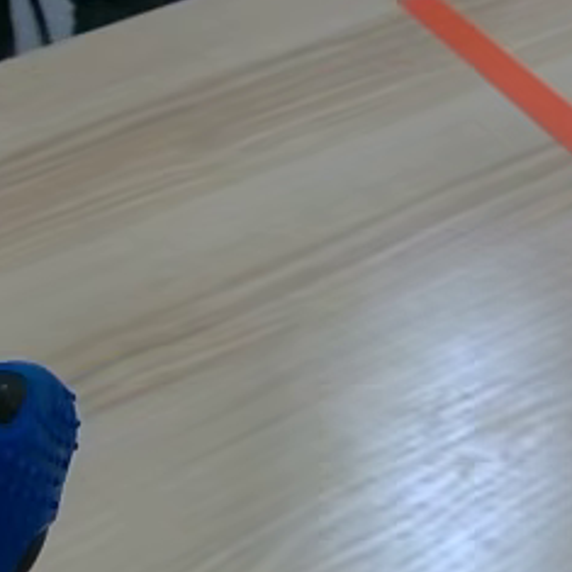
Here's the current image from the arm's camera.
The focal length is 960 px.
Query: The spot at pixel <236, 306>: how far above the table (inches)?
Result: 0.0 inches.
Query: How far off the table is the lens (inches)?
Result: 9.8 inches.
